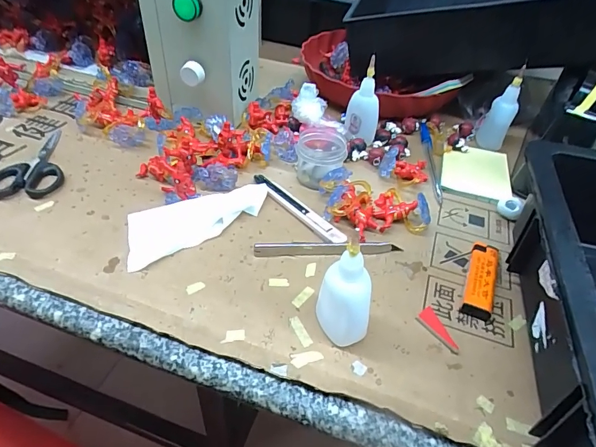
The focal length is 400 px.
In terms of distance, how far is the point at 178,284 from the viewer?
0.333 metres

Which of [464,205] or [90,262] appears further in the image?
[464,205]

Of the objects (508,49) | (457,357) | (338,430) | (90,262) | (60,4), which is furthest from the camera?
(60,4)

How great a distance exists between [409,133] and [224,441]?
0.698 meters

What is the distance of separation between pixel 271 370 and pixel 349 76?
42.9cm

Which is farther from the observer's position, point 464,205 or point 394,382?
point 464,205

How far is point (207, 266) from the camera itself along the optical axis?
0.349 metres

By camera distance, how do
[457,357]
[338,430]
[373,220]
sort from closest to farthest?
[338,430] → [457,357] → [373,220]

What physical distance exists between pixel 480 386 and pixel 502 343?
47 millimetres

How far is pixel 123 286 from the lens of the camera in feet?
1.076

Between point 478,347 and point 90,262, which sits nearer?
point 478,347

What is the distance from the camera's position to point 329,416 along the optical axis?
272mm

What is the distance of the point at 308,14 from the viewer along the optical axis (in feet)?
2.724

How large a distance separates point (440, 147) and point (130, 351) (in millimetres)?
433

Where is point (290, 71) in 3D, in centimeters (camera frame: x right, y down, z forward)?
(-1.3, -26.9, 71.3)

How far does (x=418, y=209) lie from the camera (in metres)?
0.403

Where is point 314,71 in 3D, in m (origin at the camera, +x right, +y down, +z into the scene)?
(0.023, -0.215, 0.572)

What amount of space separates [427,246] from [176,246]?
0.236 m

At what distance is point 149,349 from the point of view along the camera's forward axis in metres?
0.299

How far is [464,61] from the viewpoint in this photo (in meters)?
0.536

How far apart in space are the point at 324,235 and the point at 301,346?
0.381ft

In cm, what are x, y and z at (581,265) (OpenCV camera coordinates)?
(17.4, 2.6, 24.7)

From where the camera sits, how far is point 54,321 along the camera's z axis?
1.038 feet
